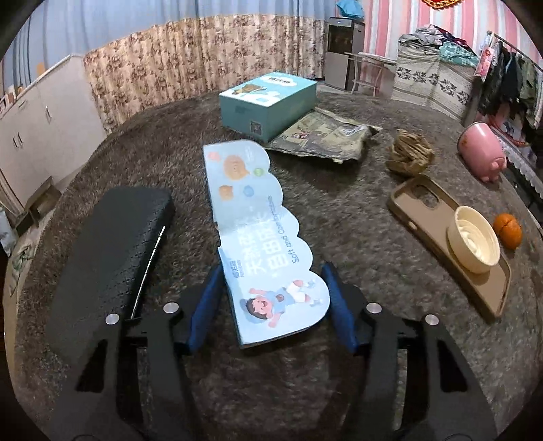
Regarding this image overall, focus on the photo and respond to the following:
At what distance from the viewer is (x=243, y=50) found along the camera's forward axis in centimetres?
176.6

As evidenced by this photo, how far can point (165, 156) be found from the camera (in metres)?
0.204

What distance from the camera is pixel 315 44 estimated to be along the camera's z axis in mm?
1999

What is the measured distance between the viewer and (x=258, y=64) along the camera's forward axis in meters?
1.981

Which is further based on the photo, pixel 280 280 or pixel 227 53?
pixel 227 53

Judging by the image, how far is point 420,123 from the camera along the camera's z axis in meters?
0.264

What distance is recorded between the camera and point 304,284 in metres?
0.107

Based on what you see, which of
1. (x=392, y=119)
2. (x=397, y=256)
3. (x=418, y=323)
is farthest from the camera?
(x=392, y=119)

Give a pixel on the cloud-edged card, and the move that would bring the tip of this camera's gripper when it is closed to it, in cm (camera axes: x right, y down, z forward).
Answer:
(261,237), offset (-0.6, -2.1, 0.1)

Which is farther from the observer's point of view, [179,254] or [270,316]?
[179,254]

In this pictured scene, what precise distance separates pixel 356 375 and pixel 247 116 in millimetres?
233

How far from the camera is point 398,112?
27.9 centimetres

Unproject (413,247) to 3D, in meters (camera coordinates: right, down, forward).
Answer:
(0.105, 0.023, 0.128)

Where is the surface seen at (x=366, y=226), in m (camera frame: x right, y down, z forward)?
(0.069, 0.007, 0.143)

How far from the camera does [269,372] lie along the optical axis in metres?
0.083

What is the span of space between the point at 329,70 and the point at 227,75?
1316 millimetres

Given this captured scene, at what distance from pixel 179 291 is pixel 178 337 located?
2.19 inches

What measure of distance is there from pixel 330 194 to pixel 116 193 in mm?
187
